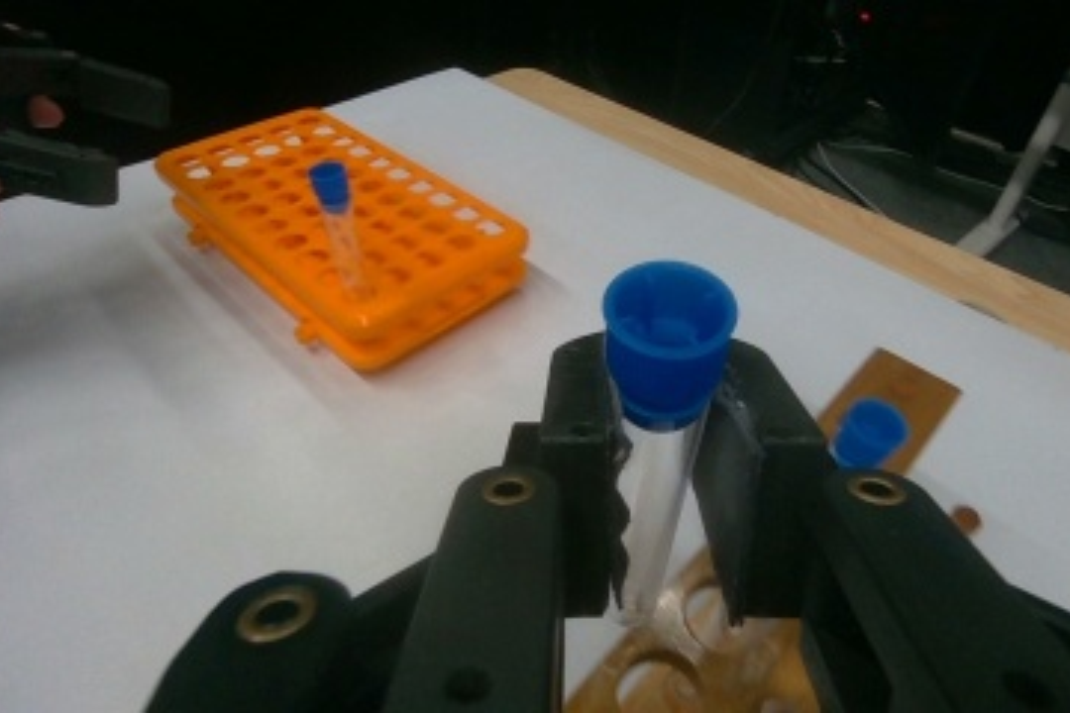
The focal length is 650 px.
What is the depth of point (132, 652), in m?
0.247
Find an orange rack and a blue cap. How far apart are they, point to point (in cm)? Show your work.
Orange rack: at (441, 245), depth ≈ 36.6 cm
Blue cap: at (872, 429), depth ≈ 17.7 cm
Offset across the image ≈ 18.1 cm
Depth offset = 36.6 - 17.7 = 18.9 cm
Total distance = sqrt(offset across the image^2 + depth offset^2) = sqrt(18.1^2 + 18.9^2) = 26.2 cm
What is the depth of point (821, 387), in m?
0.360
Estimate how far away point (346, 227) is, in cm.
29.9
